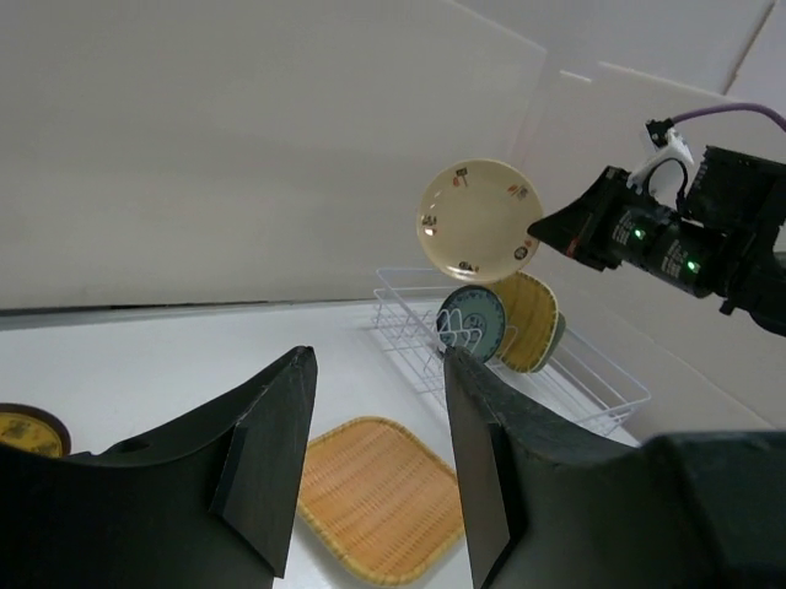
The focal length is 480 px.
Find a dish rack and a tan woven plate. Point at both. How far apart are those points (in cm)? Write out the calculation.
Dish rack: pixel (580, 385), depth ≈ 93.7 cm
Tan woven plate: pixel (381, 502), depth ≈ 55.0 cm
Difference in the image plane ≈ 38.2 cm
Depth difference = 93.7 - 55.0 = 38.7 cm
Straight-line distance = √(difference in the image plane² + depth difference²) = √(38.2² + 38.7²) = 54.4 cm
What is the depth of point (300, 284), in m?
0.906
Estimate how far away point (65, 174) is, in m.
0.606
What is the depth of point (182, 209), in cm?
71.3
